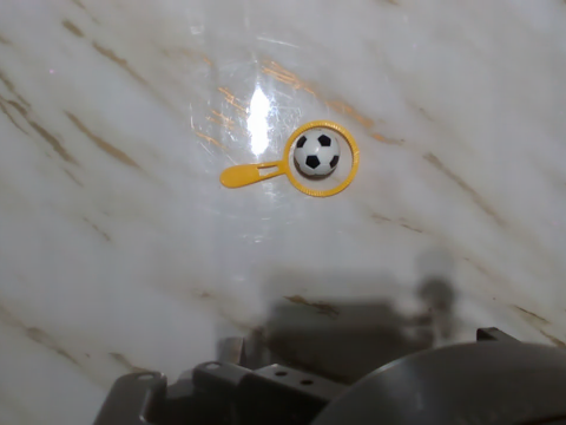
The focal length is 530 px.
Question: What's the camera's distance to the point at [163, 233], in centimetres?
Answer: 42.5

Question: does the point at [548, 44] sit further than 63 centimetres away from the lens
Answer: no

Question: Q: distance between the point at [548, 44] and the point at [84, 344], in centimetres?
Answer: 44.0

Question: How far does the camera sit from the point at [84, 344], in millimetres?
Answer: 425

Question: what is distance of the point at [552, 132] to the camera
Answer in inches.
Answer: 17.0

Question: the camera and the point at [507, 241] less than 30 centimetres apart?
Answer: no

